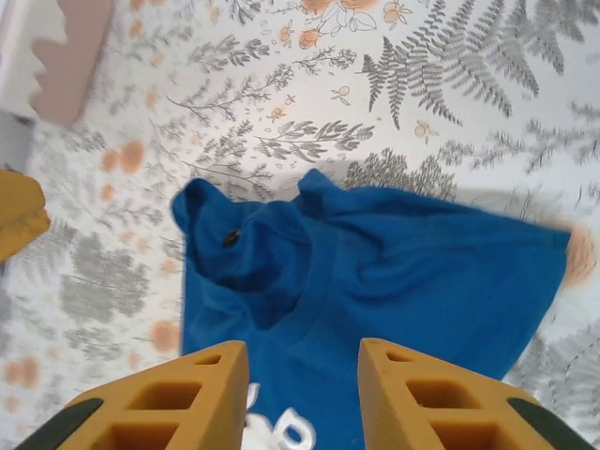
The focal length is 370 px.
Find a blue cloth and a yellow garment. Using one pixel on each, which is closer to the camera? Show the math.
Blue cloth: at (330, 267), depth ≈ 22.9 cm
Yellow garment: at (23, 217), depth ≈ 18.6 cm
Compare the depths: 18.6 < 22.9
Closer: yellow garment
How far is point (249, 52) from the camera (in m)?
0.354
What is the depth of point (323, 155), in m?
0.301
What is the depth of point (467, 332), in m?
0.213
